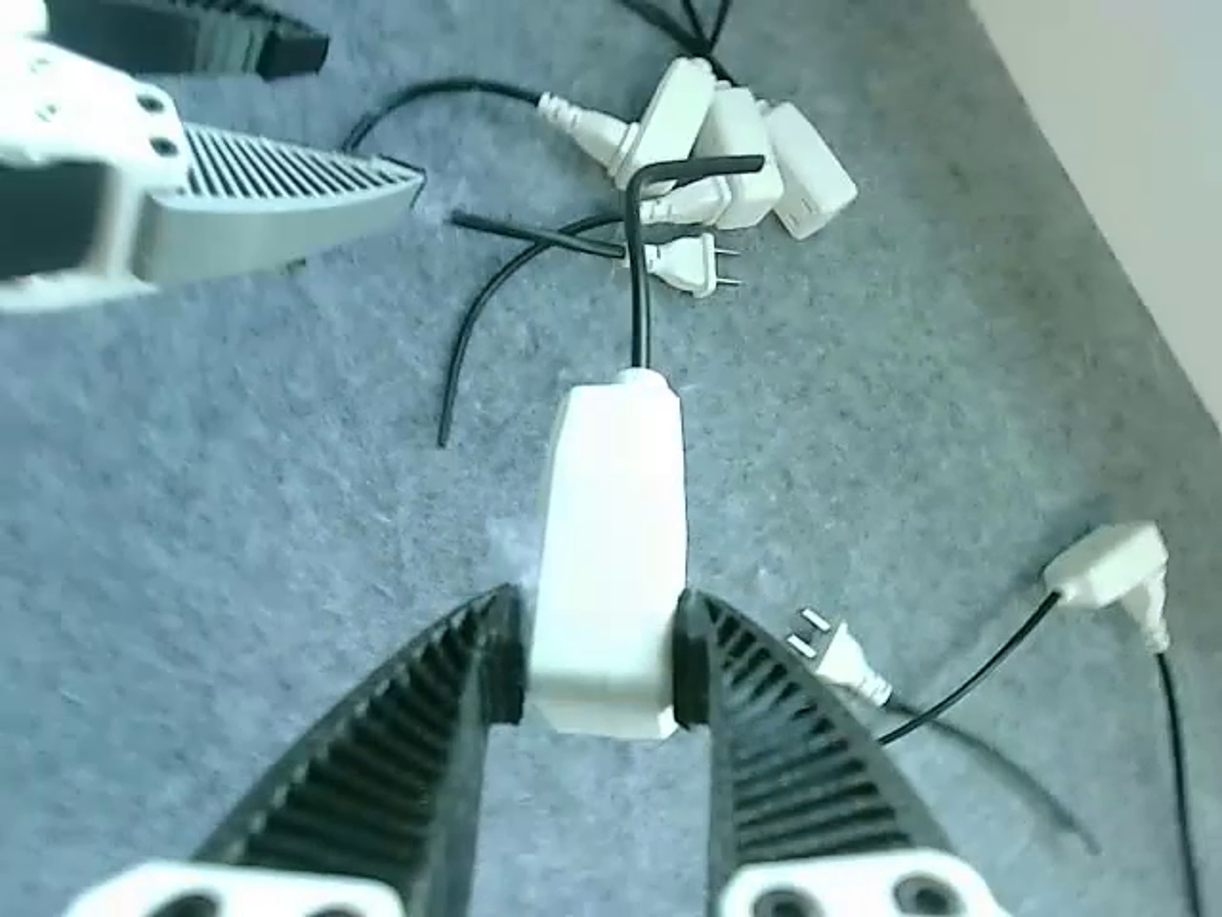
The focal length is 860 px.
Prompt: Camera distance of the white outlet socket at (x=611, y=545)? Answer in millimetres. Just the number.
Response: 138

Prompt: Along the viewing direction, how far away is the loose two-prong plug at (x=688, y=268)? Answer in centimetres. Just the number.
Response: 33.7

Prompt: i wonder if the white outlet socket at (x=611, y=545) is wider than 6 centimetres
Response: no

